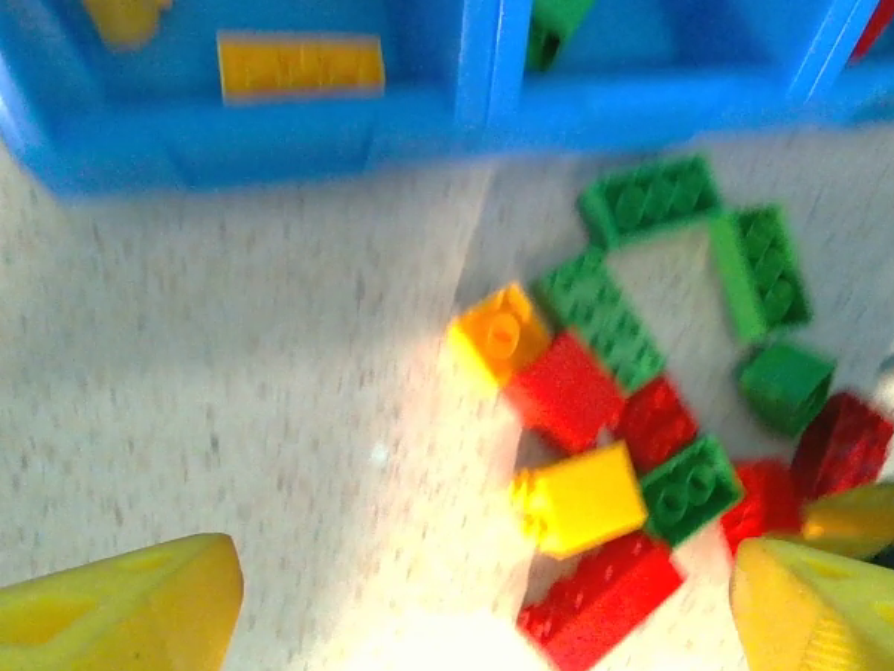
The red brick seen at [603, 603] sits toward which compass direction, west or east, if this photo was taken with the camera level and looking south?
west
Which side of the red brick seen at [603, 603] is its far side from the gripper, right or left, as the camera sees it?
right
